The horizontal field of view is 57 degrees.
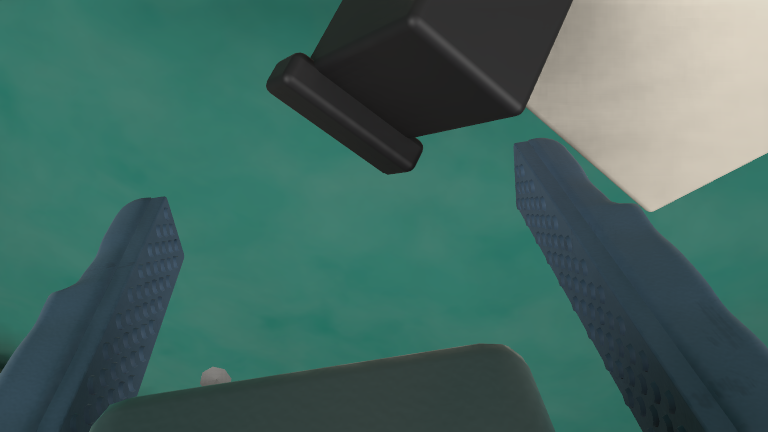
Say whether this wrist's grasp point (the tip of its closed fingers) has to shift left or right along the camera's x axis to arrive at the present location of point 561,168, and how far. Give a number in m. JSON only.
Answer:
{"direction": "right", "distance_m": 0.046}

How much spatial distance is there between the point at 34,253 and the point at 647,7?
0.327 meters

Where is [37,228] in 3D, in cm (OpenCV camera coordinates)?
(-17.1, 0.6, 34.9)

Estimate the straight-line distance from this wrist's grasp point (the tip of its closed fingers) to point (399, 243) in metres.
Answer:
0.161

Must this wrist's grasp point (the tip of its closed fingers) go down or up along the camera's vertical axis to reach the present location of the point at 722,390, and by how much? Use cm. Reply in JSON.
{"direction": "down", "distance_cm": 2.5}

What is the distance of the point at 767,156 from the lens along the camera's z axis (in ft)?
0.875

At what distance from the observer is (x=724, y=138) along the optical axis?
0.566 ft

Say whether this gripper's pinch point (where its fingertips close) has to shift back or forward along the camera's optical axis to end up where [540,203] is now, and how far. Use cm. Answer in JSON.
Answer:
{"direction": "back", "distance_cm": 2.5}

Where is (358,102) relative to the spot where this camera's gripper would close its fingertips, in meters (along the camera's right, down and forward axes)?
(0.004, -0.020, -0.020)

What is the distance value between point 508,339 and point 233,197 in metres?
0.165

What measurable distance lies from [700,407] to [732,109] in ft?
0.340

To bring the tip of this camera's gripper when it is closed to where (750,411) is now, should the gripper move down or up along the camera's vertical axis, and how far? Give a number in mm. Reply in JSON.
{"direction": "down", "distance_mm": 27}

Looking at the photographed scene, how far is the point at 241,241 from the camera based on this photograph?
340 mm

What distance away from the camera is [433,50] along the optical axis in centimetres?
11.7

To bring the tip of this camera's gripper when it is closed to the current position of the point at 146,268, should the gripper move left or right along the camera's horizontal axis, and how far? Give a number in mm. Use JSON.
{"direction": "left", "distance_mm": 39}

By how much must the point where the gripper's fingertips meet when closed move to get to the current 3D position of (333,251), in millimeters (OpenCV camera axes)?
(-15, 21, 169)

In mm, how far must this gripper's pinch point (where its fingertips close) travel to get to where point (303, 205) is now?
150

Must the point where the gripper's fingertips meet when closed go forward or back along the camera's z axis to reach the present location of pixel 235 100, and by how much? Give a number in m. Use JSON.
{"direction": "forward", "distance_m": 0.106}

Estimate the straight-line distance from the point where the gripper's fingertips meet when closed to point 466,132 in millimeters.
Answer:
117

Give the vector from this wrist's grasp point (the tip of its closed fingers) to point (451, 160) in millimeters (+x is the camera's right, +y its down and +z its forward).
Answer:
(36, -19, 117)
